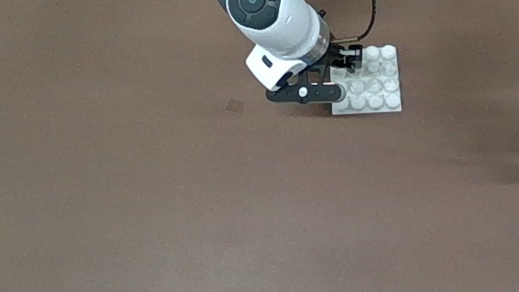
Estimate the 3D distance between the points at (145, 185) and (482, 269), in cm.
60.7
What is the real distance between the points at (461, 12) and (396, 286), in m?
0.534
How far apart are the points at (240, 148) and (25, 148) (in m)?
0.391
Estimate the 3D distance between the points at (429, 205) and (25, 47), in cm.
82.2
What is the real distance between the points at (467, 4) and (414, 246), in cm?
48.3
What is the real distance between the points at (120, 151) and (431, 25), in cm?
63.4
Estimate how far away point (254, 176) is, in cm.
106.5
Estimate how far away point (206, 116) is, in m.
1.104
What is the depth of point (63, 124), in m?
1.098
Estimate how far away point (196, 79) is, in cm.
113.1
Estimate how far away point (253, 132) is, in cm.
109.6
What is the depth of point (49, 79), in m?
1.128
